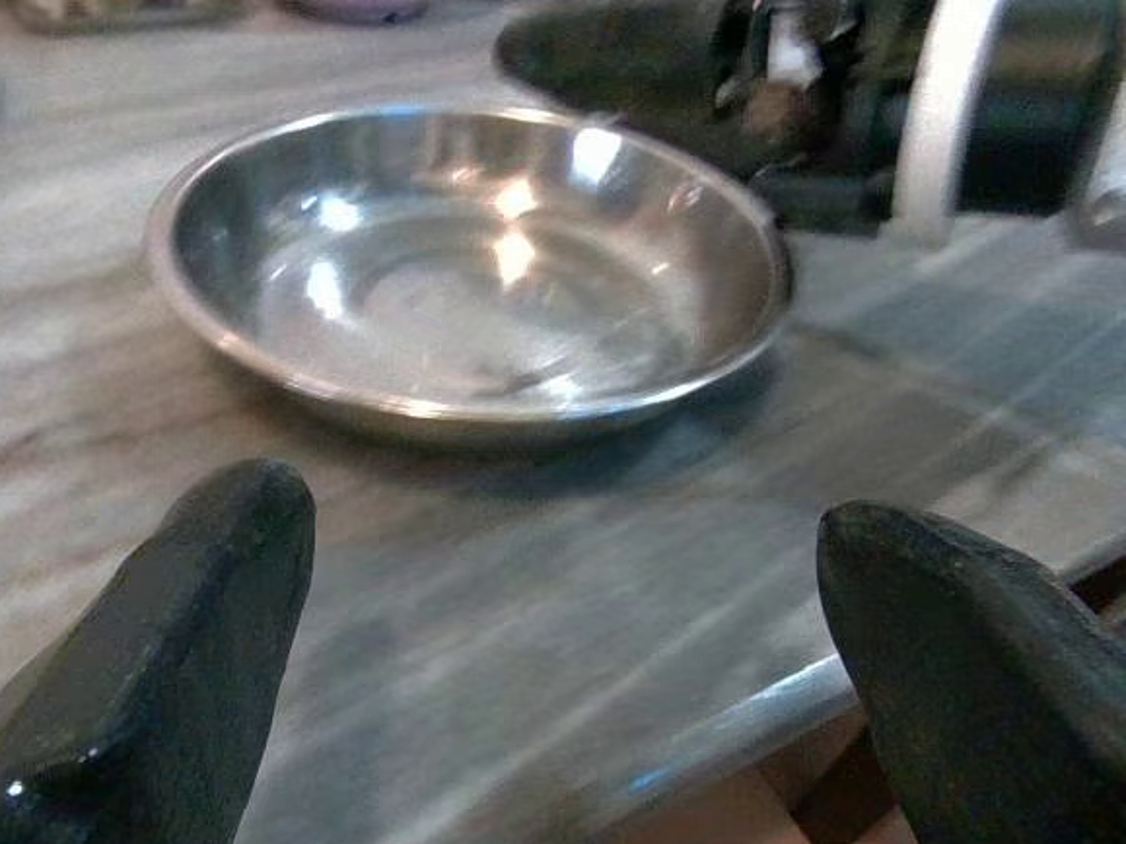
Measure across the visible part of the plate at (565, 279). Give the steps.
Real size ~ 14.5 cm
Endpoints: (149, 262), (790, 289)
Size in pixels = sqrt((790 - 149)**2 + (289 - 262)**2) = 642 px
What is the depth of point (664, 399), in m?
0.15
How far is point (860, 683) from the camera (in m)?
0.09
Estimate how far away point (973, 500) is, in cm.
16.9
